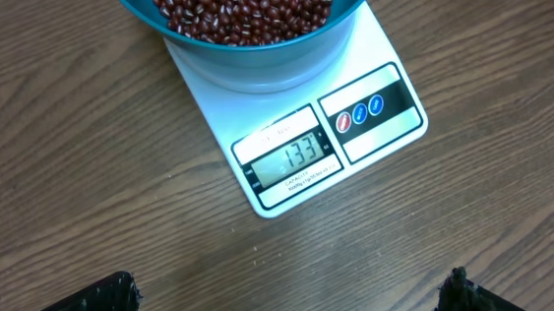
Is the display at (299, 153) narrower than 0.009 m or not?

no

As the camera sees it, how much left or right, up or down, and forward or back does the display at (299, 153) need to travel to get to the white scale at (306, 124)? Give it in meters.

right by 0.005, then up by 0.021, then back by 0.000

